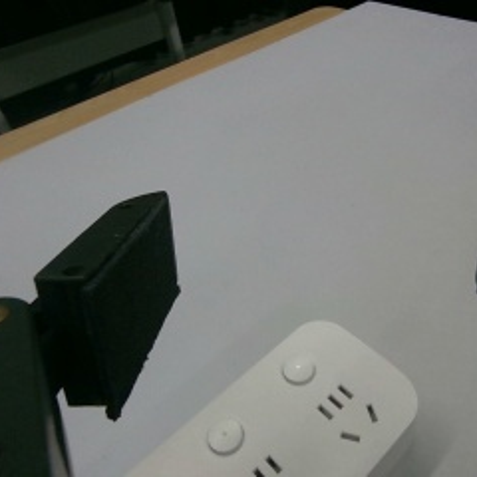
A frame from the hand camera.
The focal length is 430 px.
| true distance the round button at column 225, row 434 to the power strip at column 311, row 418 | 0.04m |
